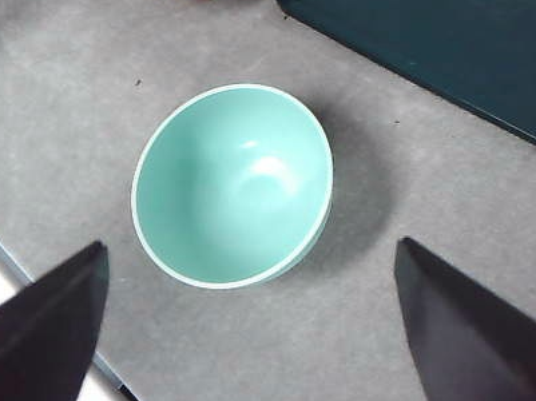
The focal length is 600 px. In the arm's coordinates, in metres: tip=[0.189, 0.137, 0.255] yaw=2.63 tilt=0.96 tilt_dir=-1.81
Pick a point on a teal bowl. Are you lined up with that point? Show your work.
Teal bowl: pixel (233, 183)
Where the gripper would land if it went straight down: (407, 390)
Gap right in the picture: about -0.094 m
Gap up in the picture: about 0.122 m
Picture right, in the arm's axes = (cos(yaw), sin(yaw)) = (cos(2.63), sin(2.63)) = (-0.872, 0.490)
Picture up, in the arm's axes = (-sin(yaw), cos(yaw)) = (-0.490, -0.872)
Move = gap right * picture right + gap up * picture up = -0.094 * (-0.872, 0.490) + 0.122 * (-0.490, -0.872) = (0.022, -0.152) m
New position = tip + move = (0.189, 0.137) + (0.022, -0.152) = (0.211, -0.015) m
Length of the move = sqrt(0.022^2 + (-0.152)^2) = 0.154 m
Lined up (within 0.02 m)? 0.154 >= 0.02, so no
